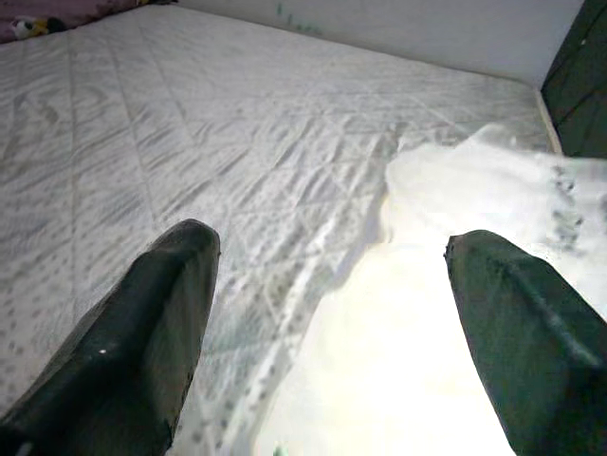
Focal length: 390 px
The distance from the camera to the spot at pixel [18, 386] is 13.6in.
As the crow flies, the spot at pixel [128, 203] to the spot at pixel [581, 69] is 38.8in.
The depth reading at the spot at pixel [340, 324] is 11.7in.
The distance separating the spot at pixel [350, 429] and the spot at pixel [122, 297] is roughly 8.0in.
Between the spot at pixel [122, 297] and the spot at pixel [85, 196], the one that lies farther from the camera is the spot at pixel [85, 196].
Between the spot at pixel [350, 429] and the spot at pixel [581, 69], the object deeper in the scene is the spot at pixel [581, 69].
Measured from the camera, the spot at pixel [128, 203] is 21.6in away.
